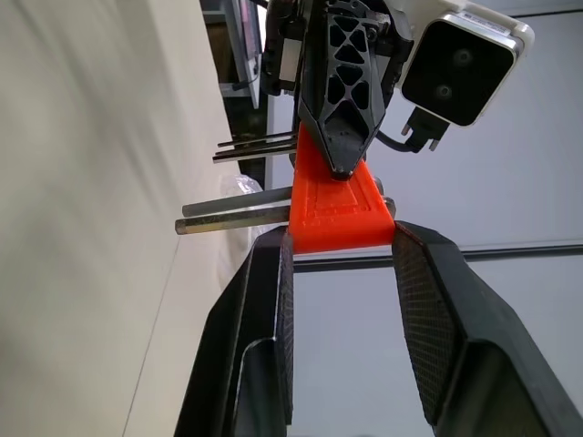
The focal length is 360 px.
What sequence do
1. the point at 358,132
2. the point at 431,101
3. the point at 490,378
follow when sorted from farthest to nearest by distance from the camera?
the point at 431,101 > the point at 358,132 > the point at 490,378

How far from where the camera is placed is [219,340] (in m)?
0.062

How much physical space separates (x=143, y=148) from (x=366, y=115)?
0.297 m

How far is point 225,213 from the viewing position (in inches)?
4.95

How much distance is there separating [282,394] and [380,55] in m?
0.133

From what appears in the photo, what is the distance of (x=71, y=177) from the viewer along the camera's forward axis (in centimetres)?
24.8

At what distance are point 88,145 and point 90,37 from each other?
9.1cm

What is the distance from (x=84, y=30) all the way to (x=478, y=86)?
0.938ft

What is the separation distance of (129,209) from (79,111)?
0.094 meters

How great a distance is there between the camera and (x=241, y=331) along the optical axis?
6.2cm

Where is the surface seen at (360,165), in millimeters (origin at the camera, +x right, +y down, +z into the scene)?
(23, -16, 112)

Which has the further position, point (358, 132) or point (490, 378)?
point (358, 132)

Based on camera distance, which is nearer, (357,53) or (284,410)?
(284,410)

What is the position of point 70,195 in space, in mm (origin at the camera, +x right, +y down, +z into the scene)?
(-150, -15, 246)

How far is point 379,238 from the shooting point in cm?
9.7

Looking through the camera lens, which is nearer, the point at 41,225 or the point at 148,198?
the point at 41,225

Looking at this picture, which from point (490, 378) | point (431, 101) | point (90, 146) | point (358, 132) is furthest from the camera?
point (90, 146)

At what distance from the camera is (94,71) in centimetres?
28.6

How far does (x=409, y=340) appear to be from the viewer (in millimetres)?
80

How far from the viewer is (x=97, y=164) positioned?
0.921ft

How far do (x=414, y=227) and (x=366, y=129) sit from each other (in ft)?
0.129

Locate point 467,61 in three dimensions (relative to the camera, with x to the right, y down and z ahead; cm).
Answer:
(7.6, -6.6, 14.9)

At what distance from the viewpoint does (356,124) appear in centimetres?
11.6
